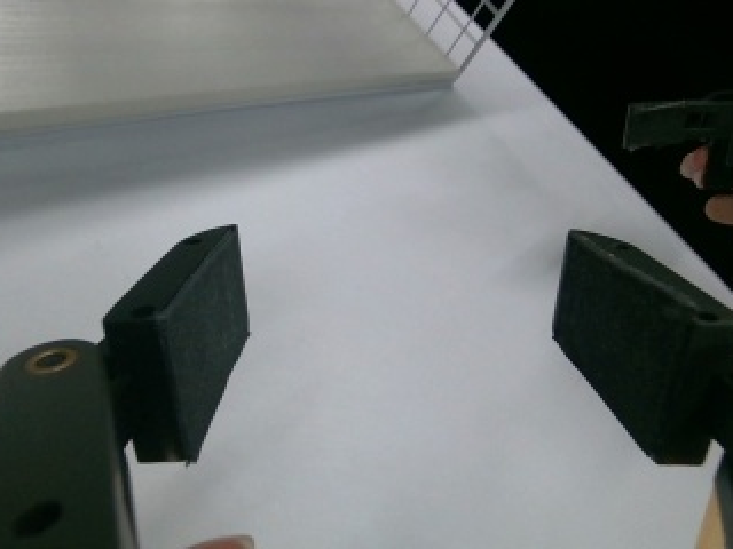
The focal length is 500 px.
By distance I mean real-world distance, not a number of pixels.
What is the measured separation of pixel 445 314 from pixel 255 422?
4.56 inches

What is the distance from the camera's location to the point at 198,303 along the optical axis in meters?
0.09

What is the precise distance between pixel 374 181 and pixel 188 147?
0.10 m

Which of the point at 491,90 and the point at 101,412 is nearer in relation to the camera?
the point at 101,412

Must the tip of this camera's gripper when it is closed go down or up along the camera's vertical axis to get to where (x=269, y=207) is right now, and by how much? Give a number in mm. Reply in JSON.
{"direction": "up", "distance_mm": 28}

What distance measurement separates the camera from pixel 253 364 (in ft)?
0.62

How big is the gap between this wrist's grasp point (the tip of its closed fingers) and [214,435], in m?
0.10

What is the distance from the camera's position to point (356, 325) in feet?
0.73

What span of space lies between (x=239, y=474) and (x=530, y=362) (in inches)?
6.51

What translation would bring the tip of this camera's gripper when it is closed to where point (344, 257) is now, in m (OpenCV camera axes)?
(-0.016, -0.004, 0.136)

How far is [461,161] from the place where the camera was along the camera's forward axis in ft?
1.15

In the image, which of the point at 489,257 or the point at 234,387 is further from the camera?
the point at 489,257

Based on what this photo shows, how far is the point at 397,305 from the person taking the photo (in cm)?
24.2

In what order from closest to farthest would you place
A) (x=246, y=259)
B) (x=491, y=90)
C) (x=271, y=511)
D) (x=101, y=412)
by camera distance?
1. (x=101, y=412)
2. (x=271, y=511)
3. (x=246, y=259)
4. (x=491, y=90)

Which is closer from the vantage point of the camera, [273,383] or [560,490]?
[273,383]

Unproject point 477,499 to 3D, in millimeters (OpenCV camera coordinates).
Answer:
(45, 92, 202)

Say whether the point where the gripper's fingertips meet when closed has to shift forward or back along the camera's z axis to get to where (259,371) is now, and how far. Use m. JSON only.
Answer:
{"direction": "forward", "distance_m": 0.081}

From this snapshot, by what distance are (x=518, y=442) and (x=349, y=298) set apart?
0.10m

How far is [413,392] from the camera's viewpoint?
0.22 metres

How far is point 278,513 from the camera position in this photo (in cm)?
16.3

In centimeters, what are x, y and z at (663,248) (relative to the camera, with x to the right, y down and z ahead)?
(26.1, -2.3, 43.4)

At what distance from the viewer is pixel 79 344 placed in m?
0.07

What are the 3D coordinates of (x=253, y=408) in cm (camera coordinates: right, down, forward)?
(-4.1, 4.8, 18.0)

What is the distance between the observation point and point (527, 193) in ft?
1.22

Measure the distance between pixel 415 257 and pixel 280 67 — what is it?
13.3 centimetres

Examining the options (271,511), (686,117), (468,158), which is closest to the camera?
(271,511)

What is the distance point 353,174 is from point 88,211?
139 millimetres
